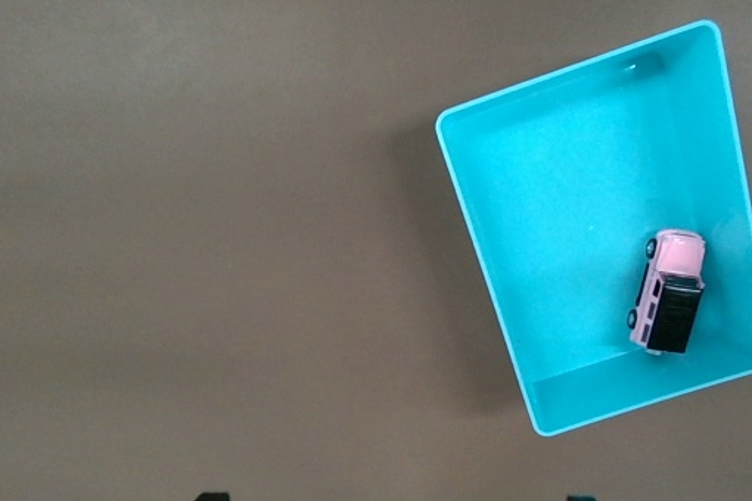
Is the pixel column number of the pink jeep toy located at (662,314) lower than that of the image's centre column?
no
Which way, right or left, should you tell someone standing behind the camera and facing the same way to turn so the glossy turquoise plastic box located at (609,151) is straight ahead?
right
